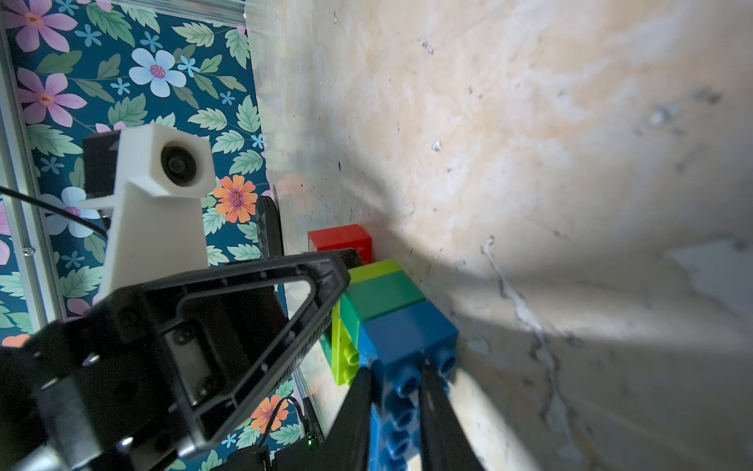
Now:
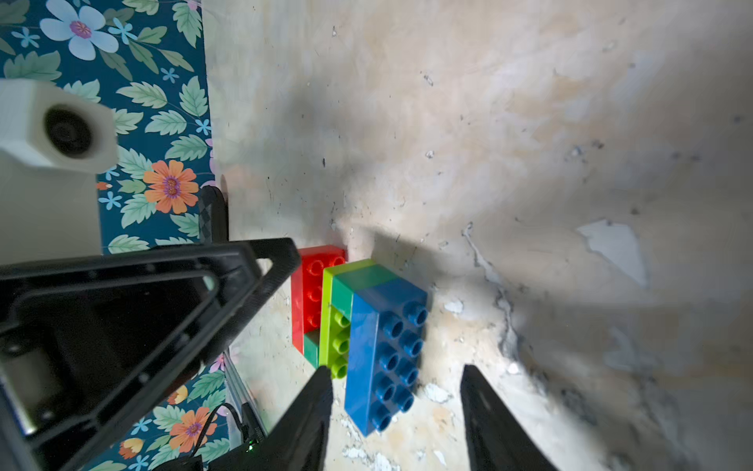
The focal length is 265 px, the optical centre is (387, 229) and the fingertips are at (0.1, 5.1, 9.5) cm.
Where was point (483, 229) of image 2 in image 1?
[508, 245]
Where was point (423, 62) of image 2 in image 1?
[420, 26]
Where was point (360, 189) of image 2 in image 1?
[371, 194]
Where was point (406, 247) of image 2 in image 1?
[419, 263]
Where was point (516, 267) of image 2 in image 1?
[560, 307]
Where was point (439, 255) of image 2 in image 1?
[456, 277]
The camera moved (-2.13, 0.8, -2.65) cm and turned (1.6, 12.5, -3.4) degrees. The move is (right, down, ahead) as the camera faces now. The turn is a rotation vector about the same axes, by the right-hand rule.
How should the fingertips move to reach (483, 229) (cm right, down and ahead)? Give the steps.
In image 1: (508, 245)
Lens distortion: small
Corrected for the turn = (508, 245) rotated by (-1.6, -12.5, 3.4) degrees = (442, 256)
Shift in x = 442 - 483 = -41 px
Pixels from centre = 442 - 387 = 55 px
Depth = (focal length · move right - pixels from centre · move ahead) / shift = (265 · (-2.13) - 55 · (-2.65)) / (-41) = (-564.45 - (-145.75)) / (-41) = -418.7 / (-41) = 10.2 cm
Right of the camera = (x - centre x) · depth / focal length = (483 - 387) · 10.2 / 265 = 3.7 cm
Down from the camera = (y - centre y) · depth / focal length = (229 - 229) · 10.2 / 265 = 0.0 cm
From the fingertips = (right, down, depth) - fingertips = (3.7, 0.0, 10.2) - (0.1, 5.1, 9.5) = (3.6, -5.1, 0.7) cm
Between the fingers? no
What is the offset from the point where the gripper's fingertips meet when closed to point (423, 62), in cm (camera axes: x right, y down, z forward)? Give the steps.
In image 1: (420, 26)
Lens distortion: small
Corrected for the turn = (420, 26) rotated by (-1.6, -12.5, 3.4) degrees = (373, 40)
Shift in x = 373 - 423 = -50 px
Pixels from centre = 373 - 387 = -14 px
Depth = (focal length · move right - pixels from centre · move ahead) / shift = (265 · (-2.13) - (-14) · (-2.65)) / (-50) = (-564.45 - 37.1) / (-50) = -601.55 / (-50) = 12.0 cm
Right of the camera ≈ 1.6 cm
Down from the camera ≈ -7.1 cm
From the fingertips = (right, down, depth) - fingertips = (1.6, -7.1, 12.0) - (0.1, 5.1, 9.5) = (1.5, -12.2, 2.5) cm
Between the fingers? no
